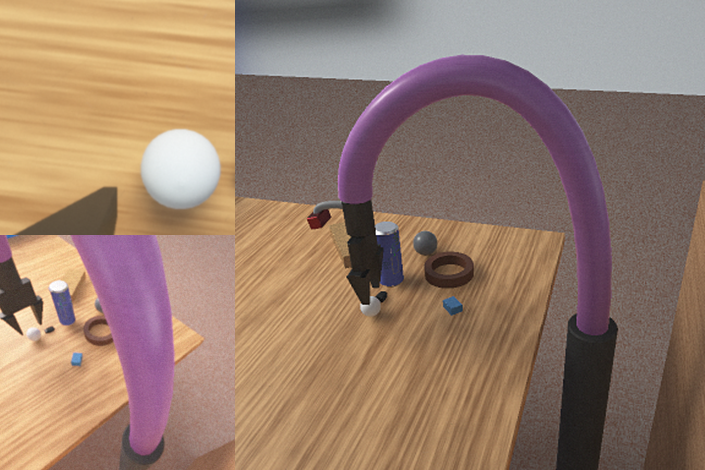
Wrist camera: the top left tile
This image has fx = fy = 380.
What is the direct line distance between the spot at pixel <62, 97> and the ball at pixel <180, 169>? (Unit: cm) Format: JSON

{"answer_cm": 7.8}

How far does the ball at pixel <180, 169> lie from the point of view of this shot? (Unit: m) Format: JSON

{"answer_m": 0.169}

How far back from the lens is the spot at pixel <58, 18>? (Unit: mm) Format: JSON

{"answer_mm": 201}

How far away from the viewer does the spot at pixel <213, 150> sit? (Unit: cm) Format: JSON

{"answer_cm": 18.0}

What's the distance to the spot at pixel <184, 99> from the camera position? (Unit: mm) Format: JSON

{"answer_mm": 201}

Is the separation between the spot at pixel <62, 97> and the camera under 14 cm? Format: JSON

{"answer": false}

